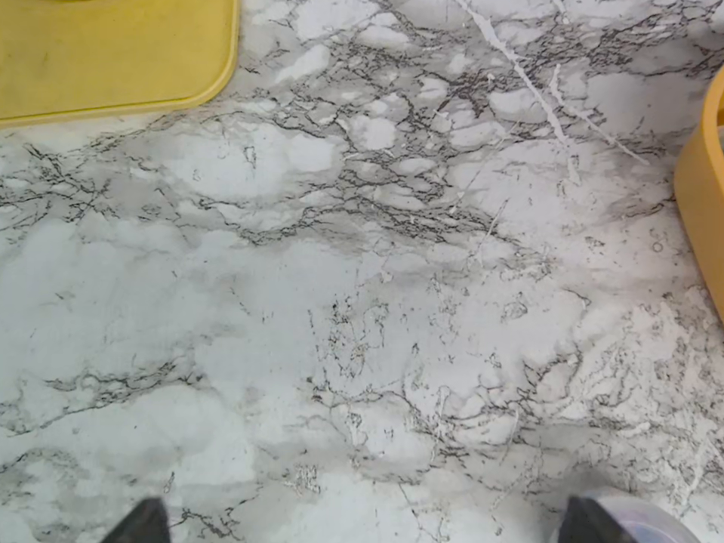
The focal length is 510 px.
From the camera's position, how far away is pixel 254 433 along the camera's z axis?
280mm

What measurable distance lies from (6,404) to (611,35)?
41.8cm

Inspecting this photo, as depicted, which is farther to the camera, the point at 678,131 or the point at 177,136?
the point at 177,136

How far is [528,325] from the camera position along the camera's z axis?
0.27 meters

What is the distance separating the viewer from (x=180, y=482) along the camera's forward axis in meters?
0.28

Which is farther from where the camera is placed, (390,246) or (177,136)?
(177,136)

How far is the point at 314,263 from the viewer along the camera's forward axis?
0.30 m

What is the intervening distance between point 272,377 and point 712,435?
22.0 centimetres

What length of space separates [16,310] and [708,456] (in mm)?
392

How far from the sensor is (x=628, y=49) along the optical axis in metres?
0.30

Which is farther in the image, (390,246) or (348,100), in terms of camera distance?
(348,100)

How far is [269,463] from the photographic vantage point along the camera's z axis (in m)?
0.28

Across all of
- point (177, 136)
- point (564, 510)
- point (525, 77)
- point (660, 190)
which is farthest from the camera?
point (177, 136)

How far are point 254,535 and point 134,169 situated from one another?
219 millimetres

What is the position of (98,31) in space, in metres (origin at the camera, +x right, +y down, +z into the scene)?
(-0.189, -0.162, 0.352)

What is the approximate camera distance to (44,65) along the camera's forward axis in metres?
0.35

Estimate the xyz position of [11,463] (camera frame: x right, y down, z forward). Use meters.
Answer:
(-0.201, 0.102, 0.296)

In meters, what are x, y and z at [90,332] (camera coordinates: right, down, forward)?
(-0.163, 0.034, 0.306)

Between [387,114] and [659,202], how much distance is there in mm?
160

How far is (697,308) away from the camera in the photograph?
0.26 metres

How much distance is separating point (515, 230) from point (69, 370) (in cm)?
27.1

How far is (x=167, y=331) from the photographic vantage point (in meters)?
0.30

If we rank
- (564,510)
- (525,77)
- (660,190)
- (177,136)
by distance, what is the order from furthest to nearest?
(177,136) > (525,77) > (660,190) > (564,510)
